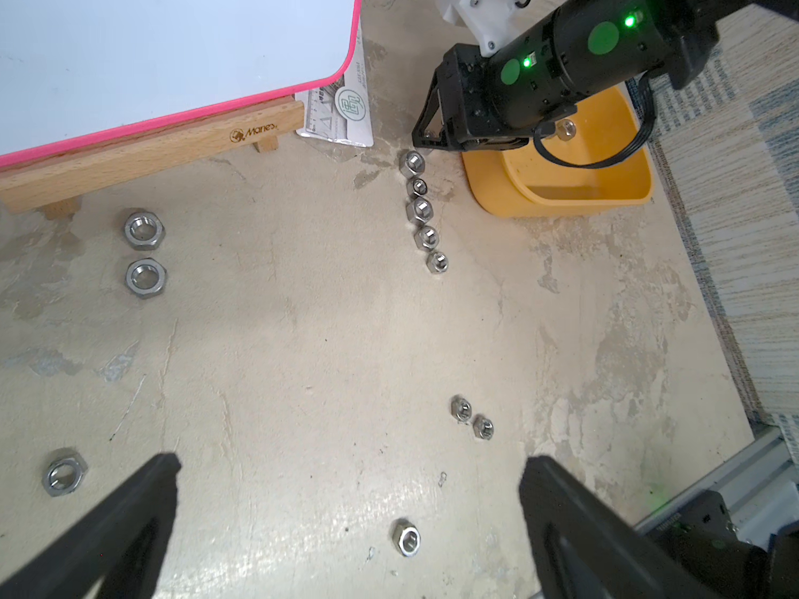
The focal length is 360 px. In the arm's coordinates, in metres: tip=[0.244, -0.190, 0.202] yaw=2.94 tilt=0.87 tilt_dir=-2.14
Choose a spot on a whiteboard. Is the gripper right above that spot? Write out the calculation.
Whiteboard: at (24, 58)
Spot straight below the gripper: (256, 426)
Gap right in the picture ≈ -0.136 m
Gap up in the picture ≈ 0.163 m
Picture right, in the arm's axes = (cos(yaw), sin(yaw)) = (cos(2.94), sin(2.94)) = (-0.980, 0.200)
Picture up, in the arm's axes = (-sin(yaw), cos(yaw)) = (-0.200, -0.980)
Move = gap right × picture right + gap up × picture up = -0.136 × (-0.980, 0.200) + 0.163 × (-0.200, -0.980) = (0.101, -0.187) m
Target = tip + move = (0.244, -0.190) + (0.101, -0.187) = (0.345, -0.377) m
Length of the move = √(0.101² + (-0.187)²) = 0.213 m
Lined up (within 0.02 m)? 0.213 ≥ 0.02, so no
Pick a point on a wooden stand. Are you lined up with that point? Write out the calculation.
Wooden stand: at (46, 185)
Spot straight below the gripper: (256, 426)
Gap right in the picture ≈ -0.130 m
Gap up in the picture ≈ 0.120 m
Picture right, in the arm's axes = (cos(yaw), sin(yaw)) = (cos(2.94), sin(2.94)) = (-0.980, 0.200)
Picture up, in the arm's axes = (-sin(yaw), cos(yaw)) = (-0.200, -0.980)
Move = gap right × picture right + gap up × picture up = -0.130 × (-0.980, 0.200) + 0.120 × (-0.200, -0.980) = (0.103, -0.144) m
Target = tip + move = (0.244, -0.190) + (0.103, -0.144) = (0.347, -0.334) m
Length of the move = √(0.103² + (-0.144)²) = 0.177 m
Lined up (within 0.02 m)? 0.177 ≥ 0.02, so no
